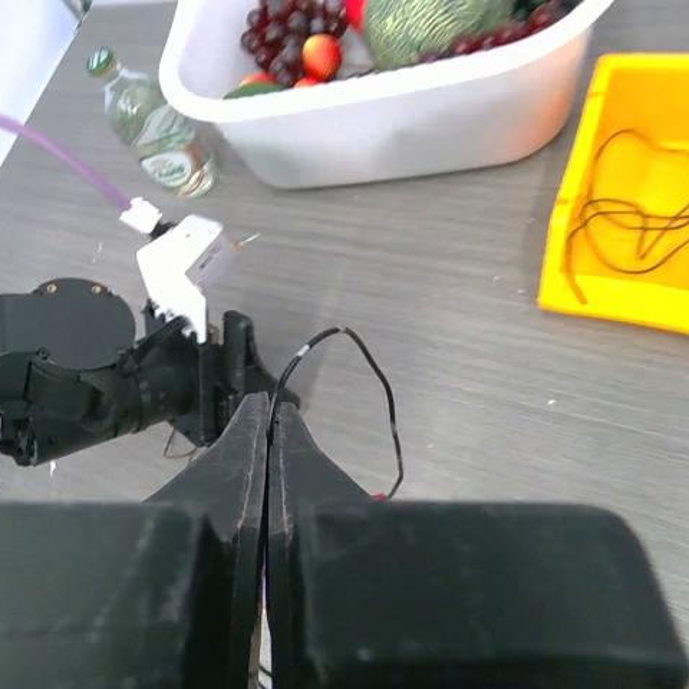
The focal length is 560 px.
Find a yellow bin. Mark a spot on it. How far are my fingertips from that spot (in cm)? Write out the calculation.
Where the fingertips would meet: pixel (268, 412), depth ≈ 14.9 cm
Yellow bin: pixel (642, 228), depth ≈ 41.1 cm
Ahead = object depth - fingertip depth = 41.1 - 14.9 = 26.2 cm
Right of the fingertips ≈ 27.1 cm
Down from the fingertips ≈ -10.3 cm
Straight-line distance = √(ahead² + right² + down²) = √(26.2² + 27.1² + (-10.3)²) = 39.1 cm
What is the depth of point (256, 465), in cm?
9.7
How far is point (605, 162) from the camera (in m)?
0.438
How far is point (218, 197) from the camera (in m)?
0.582
